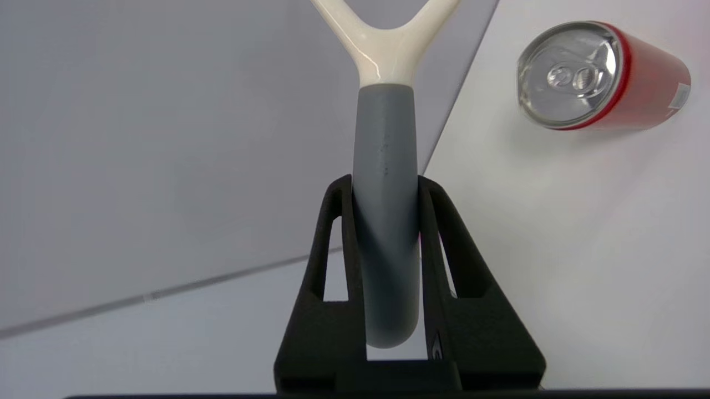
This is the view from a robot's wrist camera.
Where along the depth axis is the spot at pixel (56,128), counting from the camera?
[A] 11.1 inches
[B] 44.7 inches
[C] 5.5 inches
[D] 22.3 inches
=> A
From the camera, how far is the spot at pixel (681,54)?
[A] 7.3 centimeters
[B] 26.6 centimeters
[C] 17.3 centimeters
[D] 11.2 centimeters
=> B
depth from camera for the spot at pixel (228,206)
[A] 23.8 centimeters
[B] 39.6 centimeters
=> B
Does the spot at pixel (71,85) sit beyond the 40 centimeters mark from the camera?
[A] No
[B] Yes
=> A
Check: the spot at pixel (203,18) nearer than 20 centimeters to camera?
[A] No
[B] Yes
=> A
